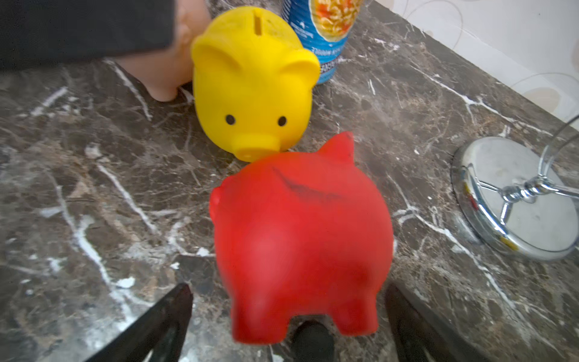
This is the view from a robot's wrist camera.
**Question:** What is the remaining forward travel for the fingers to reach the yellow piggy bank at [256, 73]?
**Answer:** 8.2 cm

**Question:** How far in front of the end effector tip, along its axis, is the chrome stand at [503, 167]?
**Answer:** 16.4 cm

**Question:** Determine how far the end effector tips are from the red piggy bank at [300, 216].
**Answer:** 3.5 cm

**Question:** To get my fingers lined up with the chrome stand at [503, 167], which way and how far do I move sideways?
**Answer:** right by 25.9 cm

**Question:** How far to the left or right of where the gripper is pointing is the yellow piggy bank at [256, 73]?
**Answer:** left by 2.2 cm

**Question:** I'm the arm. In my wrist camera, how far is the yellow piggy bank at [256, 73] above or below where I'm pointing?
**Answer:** up by 8.7 cm

